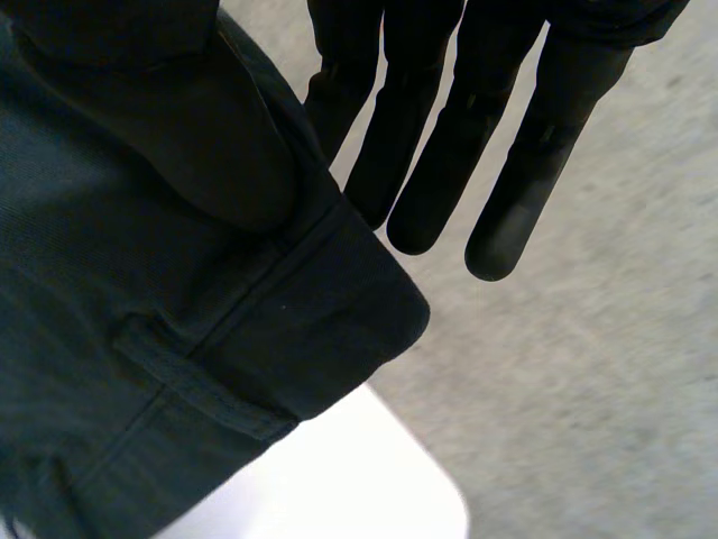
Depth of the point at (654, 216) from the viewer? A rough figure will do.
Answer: approximately 57 centimeters
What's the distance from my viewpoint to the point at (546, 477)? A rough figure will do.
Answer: approximately 66 centimeters
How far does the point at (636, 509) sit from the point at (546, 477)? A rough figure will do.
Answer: approximately 12 centimeters
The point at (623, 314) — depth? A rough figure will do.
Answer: approximately 60 centimeters
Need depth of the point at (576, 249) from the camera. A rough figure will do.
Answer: approximately 60 centimeters
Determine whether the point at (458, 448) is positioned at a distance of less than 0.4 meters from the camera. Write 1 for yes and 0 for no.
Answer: 0
